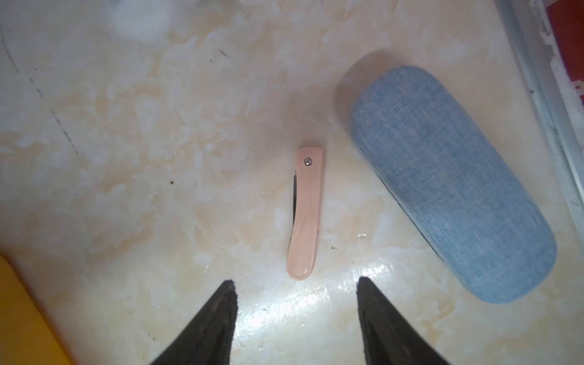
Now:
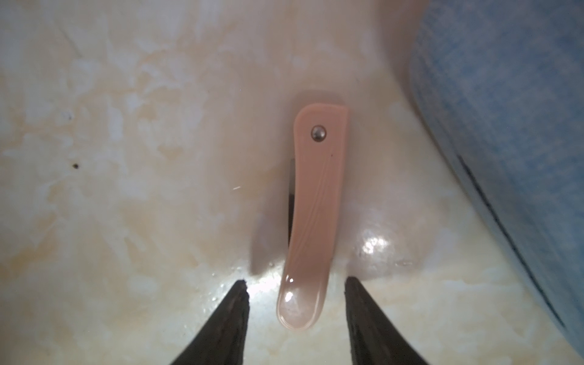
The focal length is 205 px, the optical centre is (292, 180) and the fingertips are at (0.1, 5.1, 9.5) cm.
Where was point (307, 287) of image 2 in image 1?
[305, 251]
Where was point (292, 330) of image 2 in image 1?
[297, 281]
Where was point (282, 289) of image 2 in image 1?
[290, 254]
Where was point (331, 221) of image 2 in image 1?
[317, 209]
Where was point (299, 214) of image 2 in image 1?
[299, 206]
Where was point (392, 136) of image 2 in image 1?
[348, 162]
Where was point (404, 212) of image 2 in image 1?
[358, 204]
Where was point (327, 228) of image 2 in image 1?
[314, 213]
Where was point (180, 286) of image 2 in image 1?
[226, 257]
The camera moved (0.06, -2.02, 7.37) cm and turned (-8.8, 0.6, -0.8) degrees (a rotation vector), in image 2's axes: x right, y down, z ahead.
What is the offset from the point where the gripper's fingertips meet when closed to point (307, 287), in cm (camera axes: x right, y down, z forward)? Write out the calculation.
Same point in image 1: (305, 251)
Lens distortion: small
Without the rotation = (305, 251) rotated by (8.8, -0.6, 0.8) degrees = (302, 217)
Shift in y = 217 − 287 = -70 px
Pixels from centre = 217 − 180 = 37 px
Depth = (focal length × move down − pixels from centre × move ahead) / shift = (205 × (-2.02) − 37 × 7.37) / (-70) = (-414.1 − 272.69) / (-70) = -686.79 / (-70) = 9.8 cm
Right of the camera ≈ 0.7 cm
Down from the camera ≈ 4.8 cm
Offset = (right, down, depth) − fingertips = (0.7, 4.8, 9.8) − (0.1, 5.1, 9.5) = (0.6, -0.3, 0.3) cm
If I closed now, would that point be between the fingertips? yes
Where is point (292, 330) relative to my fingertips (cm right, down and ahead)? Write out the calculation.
Same point in image 1: (297, 281)
Lens distortion: small
Without the rotation = (297, 281) rotated by (8.8, -0.6, 0.8) degrees = (293, 244)
Shift in y = 244 − 330 = -86 px
Pixels from centre = 244 − 180 = 64 px
Depth = (focal length × move down − pixels from centre × move ahead) / shift = (205 × (-2.02) − 64 × 7.37) / (-86) = (-414.1 − 471.68) / (-86) = -885.78 / (-86) = 10.3 cm
Right of the camera ≈ 0.0 cm
Down from the camera ≈ 7.1 cm
Offset = (right, down, depth) − fingertips = (0.0, 7.1, 10.3) − (0.1, 5.1, 9.5) = (-0.1, 2.0, 0.8) cm
If I closed now, would that point be between the fingertips? no
